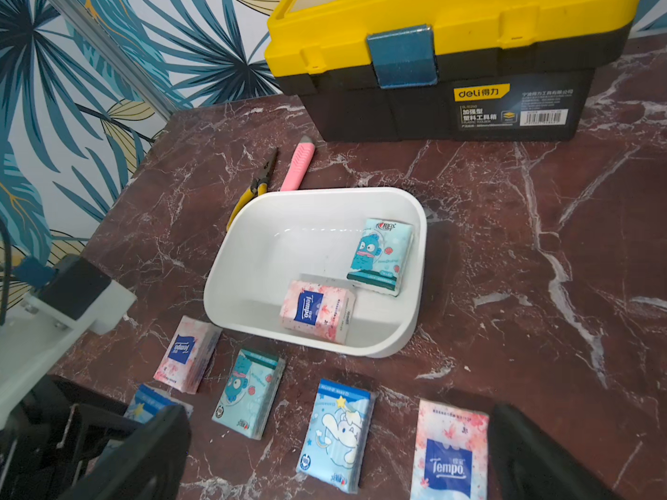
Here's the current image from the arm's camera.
Would the teal cartoon pack at x=378, y=255 make it through a 11 centimetres-wide passage? Yes or no? Answer: Yes.
Tell me how far into the scene the pink pack at x=317, y=310 sits, measured from the camera. Round it. Answer: 34 centimetres.
Distance of the teal cartoon pack at x=378, y=255 relative to the pink pack at x=317, y=310? Round it. Answer: 9 centimetres.
